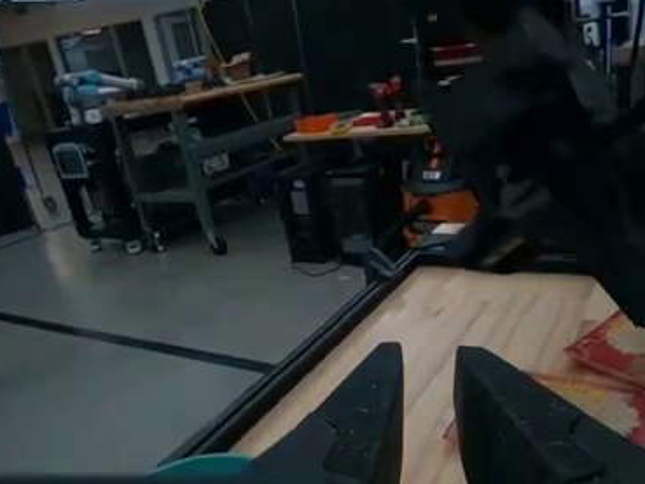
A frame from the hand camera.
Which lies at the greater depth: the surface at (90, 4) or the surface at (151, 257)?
The surface at (90, 4) is deeper.
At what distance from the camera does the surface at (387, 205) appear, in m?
Estimated at 3.17 m.
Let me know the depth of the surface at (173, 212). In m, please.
Roughly 4.43 m from the viewpoint.
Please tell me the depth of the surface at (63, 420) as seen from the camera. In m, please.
Close to 2.33 m.
